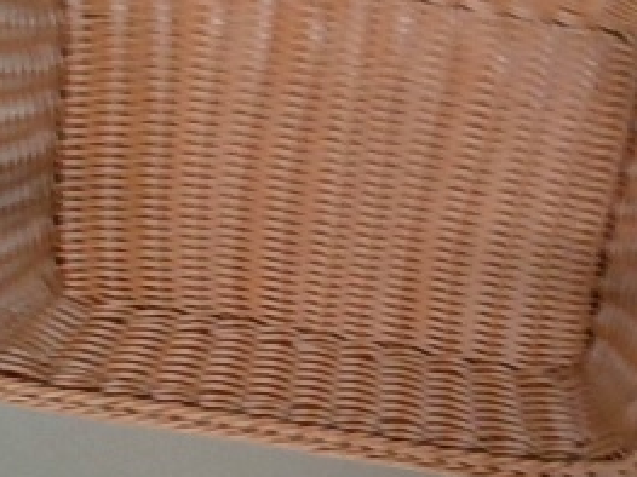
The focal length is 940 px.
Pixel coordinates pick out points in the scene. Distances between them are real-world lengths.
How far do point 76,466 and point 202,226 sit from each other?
0.157 metres

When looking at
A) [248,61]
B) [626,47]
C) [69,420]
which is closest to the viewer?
[626,47]

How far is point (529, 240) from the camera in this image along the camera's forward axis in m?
0.456

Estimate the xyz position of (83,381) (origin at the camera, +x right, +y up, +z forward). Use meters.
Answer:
(-0.108, -0.067, 0.459)

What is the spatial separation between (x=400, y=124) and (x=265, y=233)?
0.087 metres

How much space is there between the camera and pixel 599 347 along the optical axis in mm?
460

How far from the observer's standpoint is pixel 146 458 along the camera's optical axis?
52.4 centimetres

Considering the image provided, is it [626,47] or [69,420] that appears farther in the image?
[69,420]

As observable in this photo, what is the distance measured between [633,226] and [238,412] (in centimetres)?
20.7

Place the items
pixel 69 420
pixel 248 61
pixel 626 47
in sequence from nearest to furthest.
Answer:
pixel 626 47
pixel 248 61
pixel 69 420

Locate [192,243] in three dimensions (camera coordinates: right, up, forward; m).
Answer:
(-0.061, -0.002, 0.482)

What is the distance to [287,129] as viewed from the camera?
459 mm

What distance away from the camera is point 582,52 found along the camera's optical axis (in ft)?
1.403

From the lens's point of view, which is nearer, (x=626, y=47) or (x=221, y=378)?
(x=626, y=47)

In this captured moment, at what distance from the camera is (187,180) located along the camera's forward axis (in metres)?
0.473

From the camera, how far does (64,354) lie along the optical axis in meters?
0.471

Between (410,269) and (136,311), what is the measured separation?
0.141 metres

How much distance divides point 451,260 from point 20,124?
214mm

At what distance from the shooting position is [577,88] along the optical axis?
433 millimetres

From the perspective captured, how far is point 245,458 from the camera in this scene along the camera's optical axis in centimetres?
51.6

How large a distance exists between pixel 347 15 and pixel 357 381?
6.94 inches

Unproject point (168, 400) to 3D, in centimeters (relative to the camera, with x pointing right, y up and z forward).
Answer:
(-6.9, -7.6, 45.4)

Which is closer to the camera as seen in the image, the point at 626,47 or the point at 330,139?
the point at 626,47
